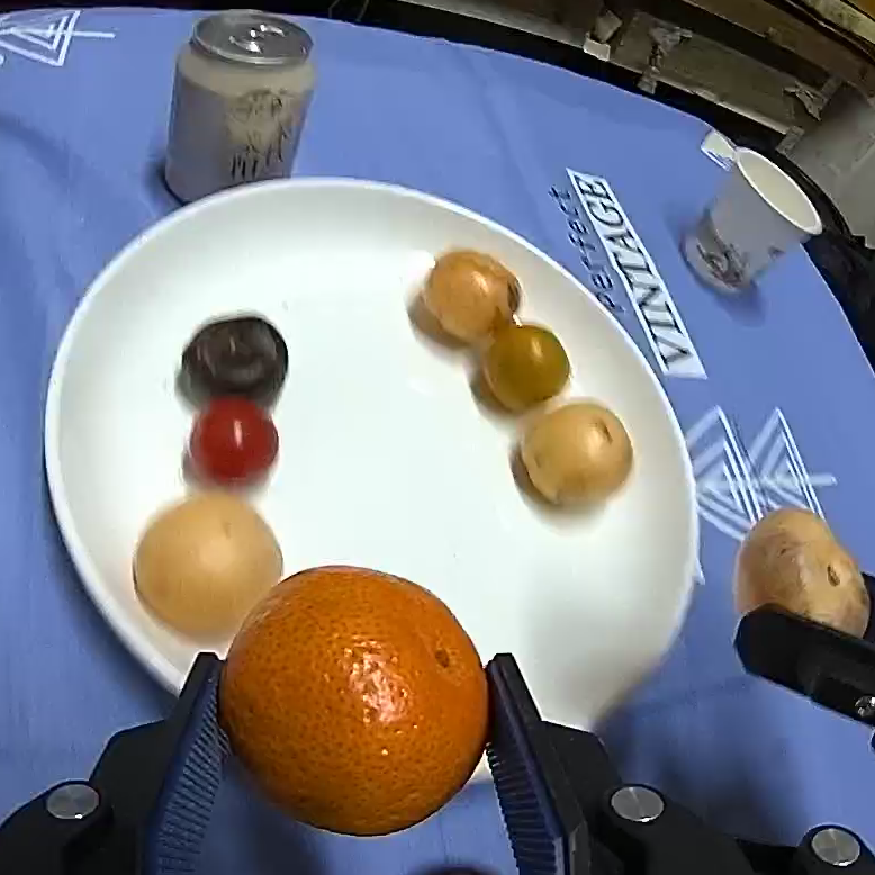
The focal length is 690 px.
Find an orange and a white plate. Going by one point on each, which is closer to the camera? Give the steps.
Orange: pixel (351, 702), depth ≈ 9.6 cm
White plate: pixel (395, 468), depth ≈ 27.0 cm
Compare the depths: 9.6 < 27.0
Closer: orange
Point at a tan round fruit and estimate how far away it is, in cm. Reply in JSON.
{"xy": [794, 565], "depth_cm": 14.5}
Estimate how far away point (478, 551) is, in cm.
26.3
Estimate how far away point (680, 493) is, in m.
0.27
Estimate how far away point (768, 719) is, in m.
0.27
